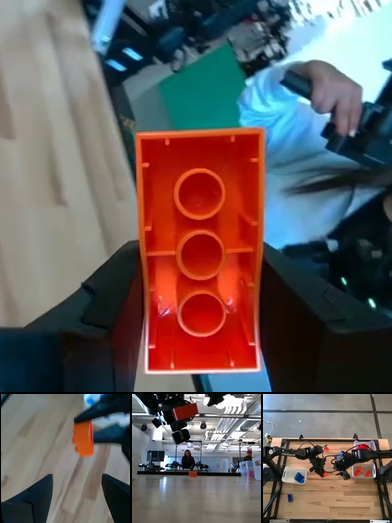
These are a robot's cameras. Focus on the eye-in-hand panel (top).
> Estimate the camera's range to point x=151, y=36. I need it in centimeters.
72.0 cm.
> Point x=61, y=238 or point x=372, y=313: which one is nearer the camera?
Point x=372, y=313.
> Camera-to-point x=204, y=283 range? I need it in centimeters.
9.5 cm.
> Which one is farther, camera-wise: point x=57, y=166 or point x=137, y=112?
Point x=137, y=112.
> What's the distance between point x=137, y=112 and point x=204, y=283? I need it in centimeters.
234.2 cm.
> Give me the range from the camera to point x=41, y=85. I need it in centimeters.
37.7 cm.
